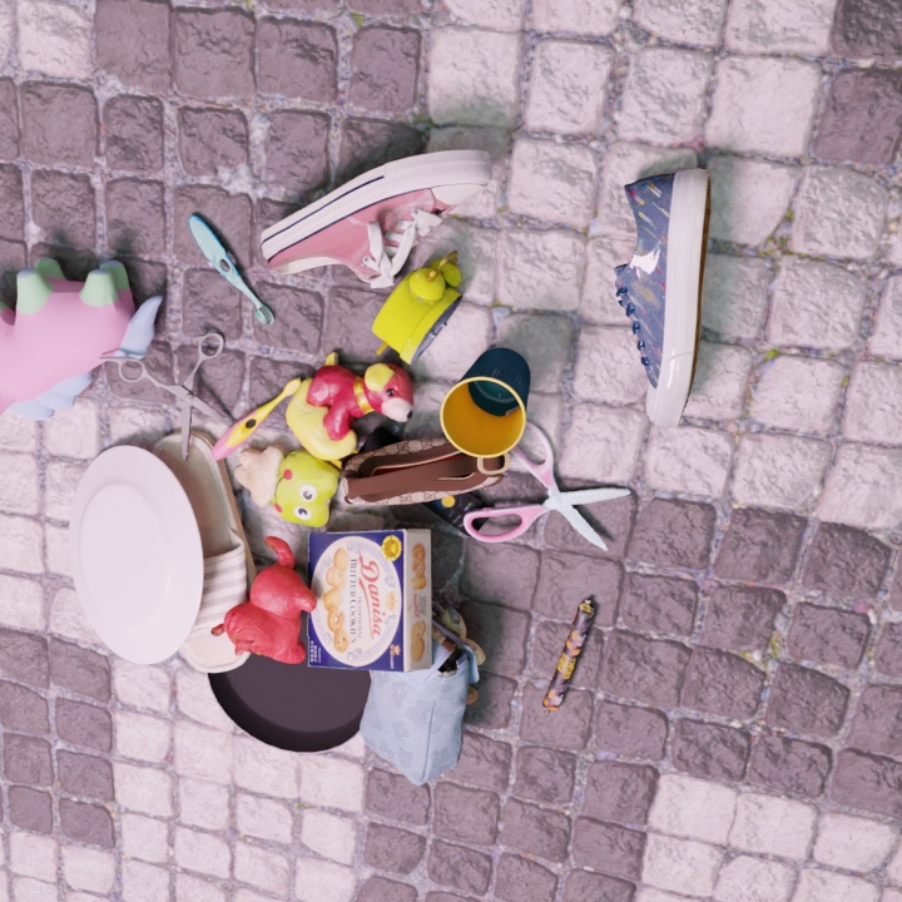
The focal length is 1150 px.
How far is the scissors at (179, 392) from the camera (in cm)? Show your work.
Opposite edges: (107, 357), (187, 459)
Actual span parallel to the image plane ≈ 13.6 cm
Apparent span = √((187 - 107)² + (459 - 357)²) = 130 px
Depth = focal length · actual span / apparent span = 1150 · 13.6 / 130 = 120.3 cm
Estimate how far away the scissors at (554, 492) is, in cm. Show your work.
Opposite edges: (526, 423), (629, 495)
Actual span parallel to the image plane ≈ 12.7 cm
Apparent span = √((629 - 526)² + (495 - 423)²) = 126 px
Depth = focal length · actual span / apparent span = 1150 · 12.7 / 126 = 115.9 cm
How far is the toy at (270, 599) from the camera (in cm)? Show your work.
Opposite edges: (292, 553), (234, 651)
Actual span parallel to the image plane ≈ 12.0 cm
Apparent span = √((292 - 234)² + (651 - 553)²) = 114 px
Depth = focal length · actual span / apparent span = 1150 · 12.0 / 114 = 121.1 cm
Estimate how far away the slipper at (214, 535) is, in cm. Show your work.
Opposite edges: (192, 429), (224, 672)
Actual span parallel to the image plane ≈ 27.0 cm
Apparent span = √((224 - 192)² + (672 - 429)²) = 245 px
Depth = focal length · actual span / apparent span = 1150 · 27.0 / 245 = 126.7 cm
